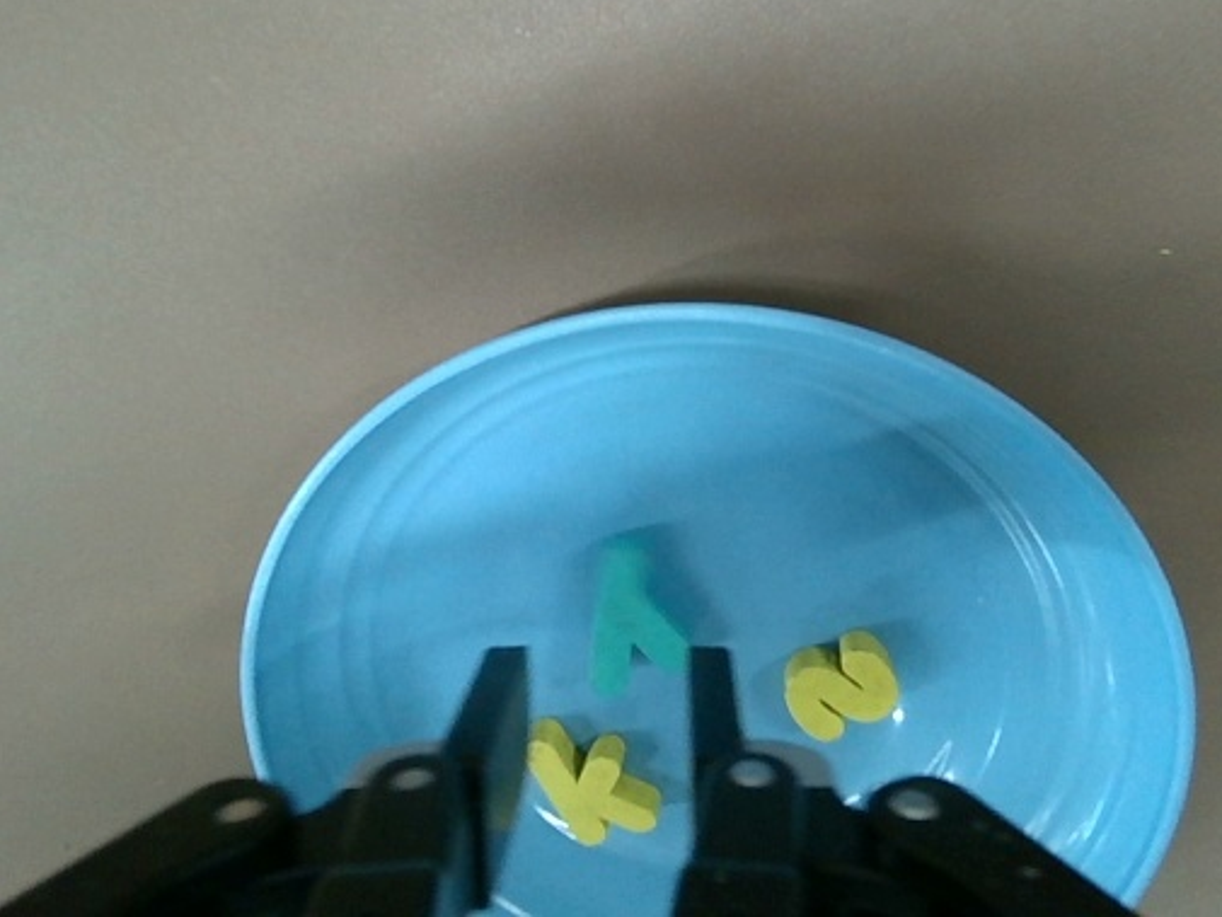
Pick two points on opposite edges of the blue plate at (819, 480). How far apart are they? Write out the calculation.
Real size ≈ 18.3 cm
Edges: (248, 610), (1174, 610)
Size in pixels = 1174 - 248 = 926 px
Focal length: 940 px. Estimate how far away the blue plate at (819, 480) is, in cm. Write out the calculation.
Depth = focal length × real size / size in pixels = 940 × 18.3 / 926 = 18.6 cm
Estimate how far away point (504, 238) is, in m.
0.192
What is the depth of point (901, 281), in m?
0.188
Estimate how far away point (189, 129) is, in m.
0.190
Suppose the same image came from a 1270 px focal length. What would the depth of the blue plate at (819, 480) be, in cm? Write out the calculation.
Depth = focal length × real size / size in pixels = 1270 × 18.3 / 926 = 25.1 cm
